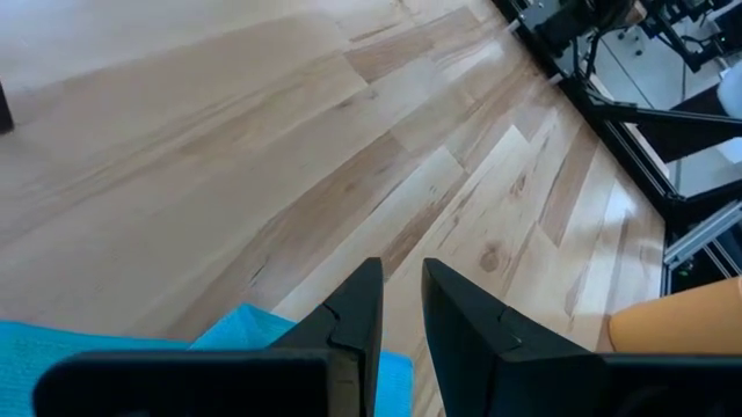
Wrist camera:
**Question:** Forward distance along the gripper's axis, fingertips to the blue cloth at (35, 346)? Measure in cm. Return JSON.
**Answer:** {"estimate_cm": 4}

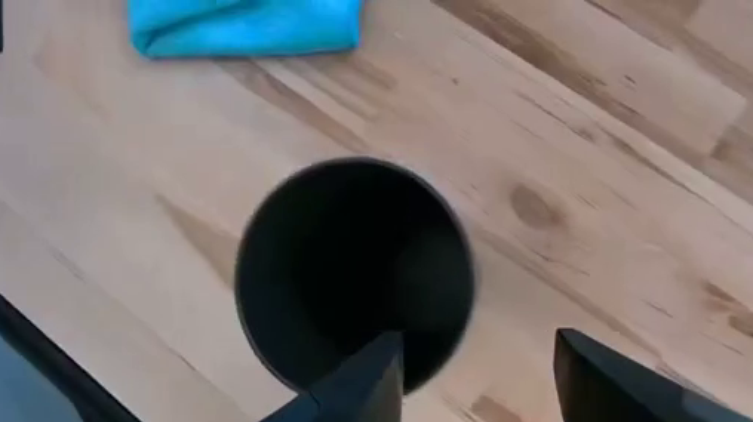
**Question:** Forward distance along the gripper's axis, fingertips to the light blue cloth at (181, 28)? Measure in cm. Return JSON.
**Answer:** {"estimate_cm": 24}

